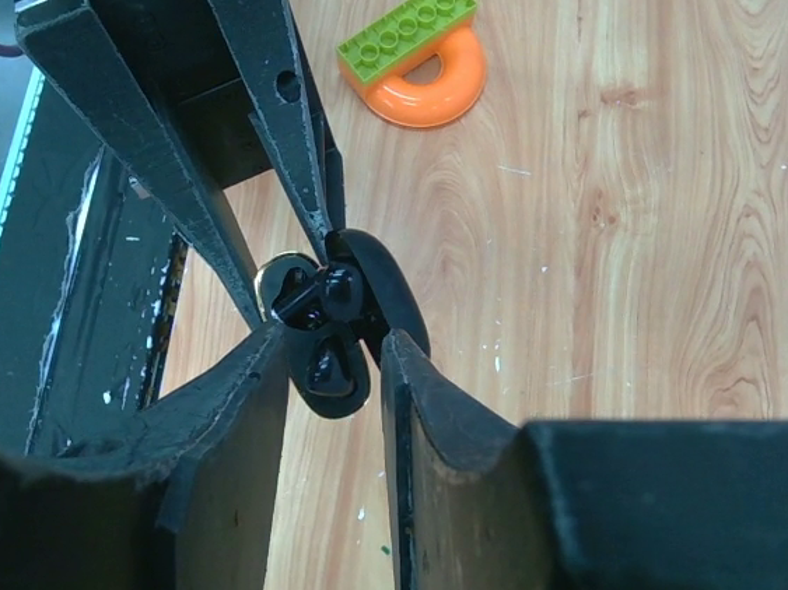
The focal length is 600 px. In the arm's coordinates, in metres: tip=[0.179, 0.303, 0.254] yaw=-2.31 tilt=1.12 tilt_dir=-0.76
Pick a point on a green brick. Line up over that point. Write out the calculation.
Green brick: pixel (442, 6)
Where the gripper would land: (333, 348)
Error right in the picture ~ 0.071 m
Error up in the picture ~ 0.252 m
Picture right, in the arm's axes = (cos(yaw), sin(yaw)) = (cos(-2.31), sin(-2.31)) = (-0.674, -0.739)
Picture up, in the arm's axes = (-sin(yaw), cos(yaw)) = (0.739, -0.674)
Move = error right * picture right + error up * picture up = 0.071 * (-0.674, -0.739) + 0.252 * (0.739, -0.674) = (0.138, -0.222) m
Target = tip + move = (0.179, 0.303) + (0.138, -0.222) = (0.317, 0.081) m
Length of the move = sqrt(0.138**2 + (-0.222)**2) = 0.261 m
Lined up before the move (within 0.02 m)? 0.261 >= 0.02, so no
